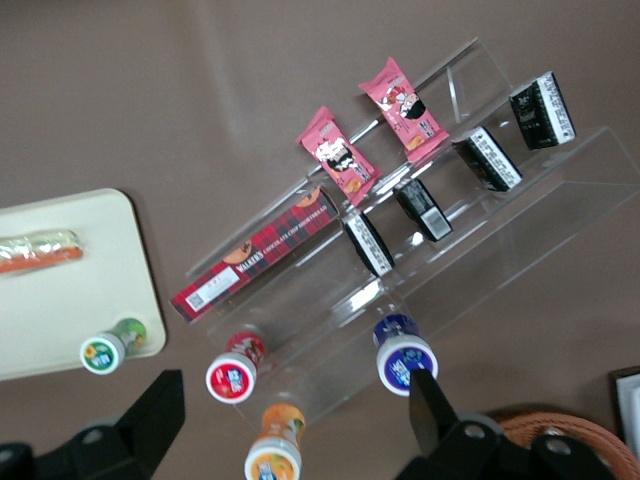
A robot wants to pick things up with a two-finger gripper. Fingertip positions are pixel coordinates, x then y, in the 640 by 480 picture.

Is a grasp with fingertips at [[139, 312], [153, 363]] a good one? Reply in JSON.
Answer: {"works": false, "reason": "misses"}

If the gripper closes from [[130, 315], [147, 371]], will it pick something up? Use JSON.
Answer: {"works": false, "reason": "slips"}

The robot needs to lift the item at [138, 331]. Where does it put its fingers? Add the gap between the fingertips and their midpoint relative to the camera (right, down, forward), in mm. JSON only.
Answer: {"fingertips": [[86, 330], [140, 360]], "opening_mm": 90, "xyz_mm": [-305, 152, 553]}

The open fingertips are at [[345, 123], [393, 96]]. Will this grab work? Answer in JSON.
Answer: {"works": false, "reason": "finger_hits_object"}

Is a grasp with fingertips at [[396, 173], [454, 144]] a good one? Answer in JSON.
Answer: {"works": false, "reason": "slips"}

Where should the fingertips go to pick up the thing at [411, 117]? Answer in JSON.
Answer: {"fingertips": [[372, 131], [428, 96]]}

